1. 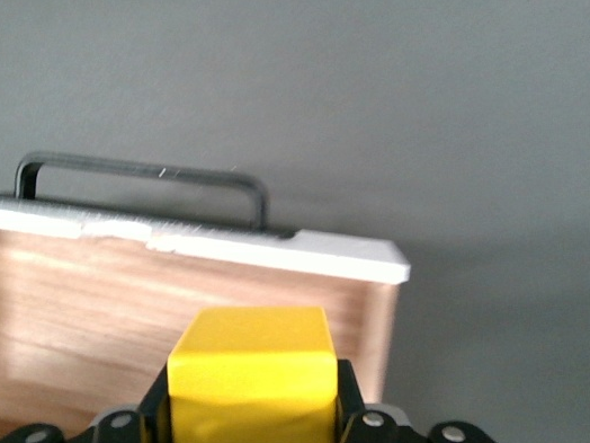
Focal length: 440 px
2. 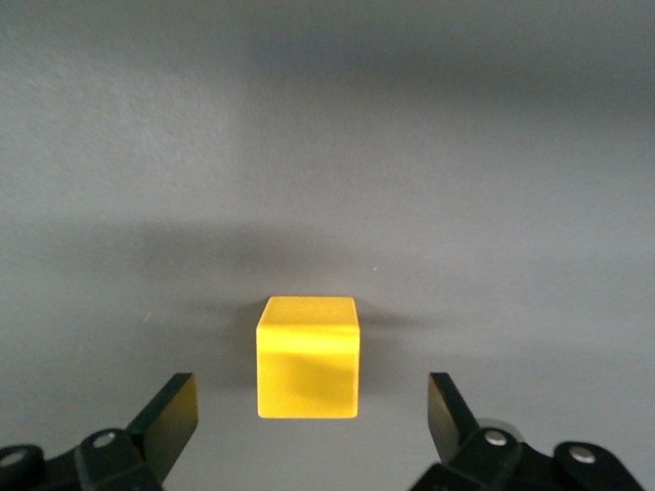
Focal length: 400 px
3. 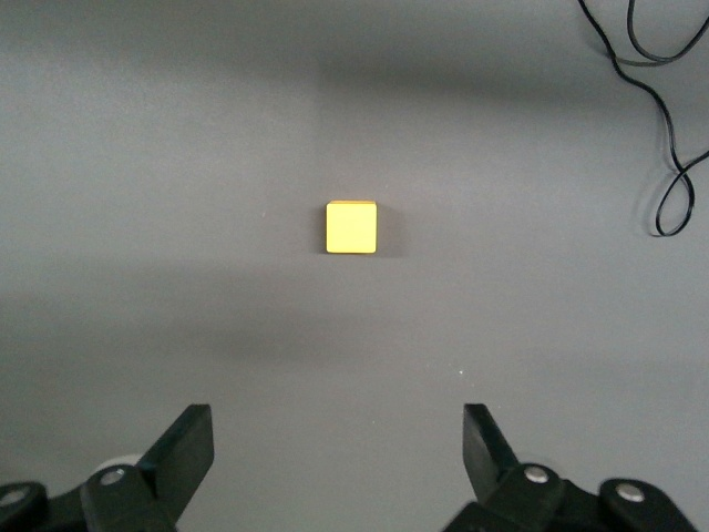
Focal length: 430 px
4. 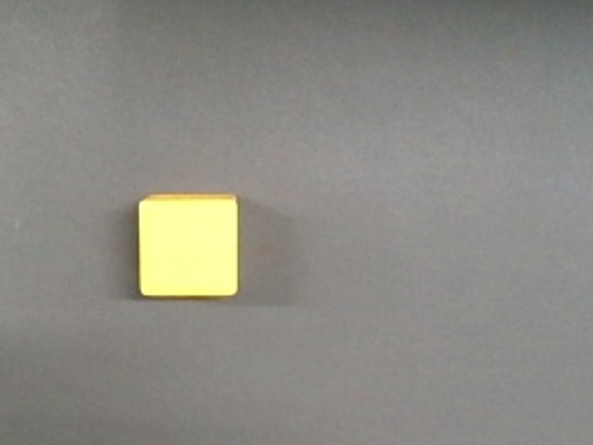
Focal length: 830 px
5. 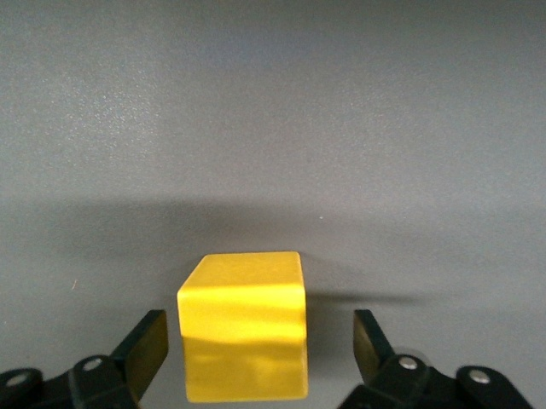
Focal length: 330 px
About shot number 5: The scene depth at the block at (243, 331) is 12.4 cm.
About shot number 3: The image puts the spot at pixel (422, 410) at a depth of 53.0 cm.
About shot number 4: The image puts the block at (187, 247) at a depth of 42.5 cm.
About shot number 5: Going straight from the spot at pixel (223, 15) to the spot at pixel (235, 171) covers 7.6 cm.
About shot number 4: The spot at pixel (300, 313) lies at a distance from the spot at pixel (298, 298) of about 0.9 cm.
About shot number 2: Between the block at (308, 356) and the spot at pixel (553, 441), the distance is 18.7 cm.
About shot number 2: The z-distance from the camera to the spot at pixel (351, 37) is 21.4 cm.
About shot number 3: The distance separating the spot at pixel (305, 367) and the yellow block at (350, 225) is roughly 19.4 cm.
